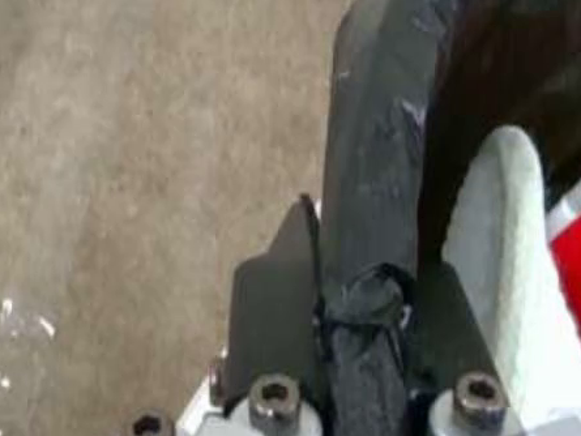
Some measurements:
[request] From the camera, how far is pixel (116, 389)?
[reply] 54.0 cm
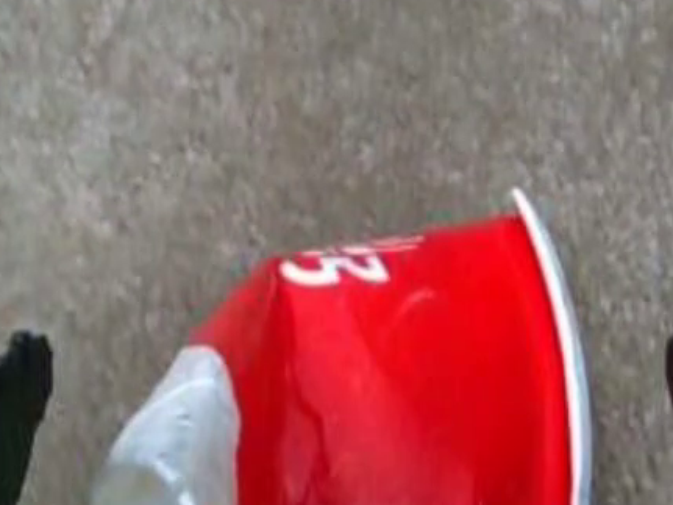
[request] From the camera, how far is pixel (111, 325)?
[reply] 16.1 cm
